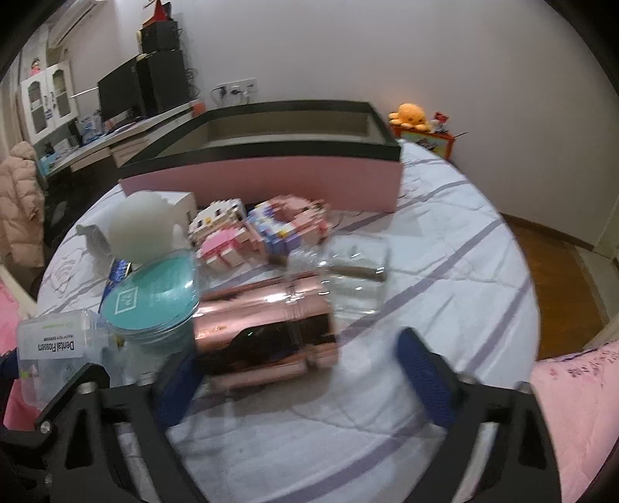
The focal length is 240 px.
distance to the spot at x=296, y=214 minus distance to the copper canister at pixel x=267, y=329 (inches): 2.9
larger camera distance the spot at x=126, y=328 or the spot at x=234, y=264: spot at x=234, y=264
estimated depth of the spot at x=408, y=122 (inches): 35.5
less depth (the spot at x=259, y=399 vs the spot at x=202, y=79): spot at x=259, y=399
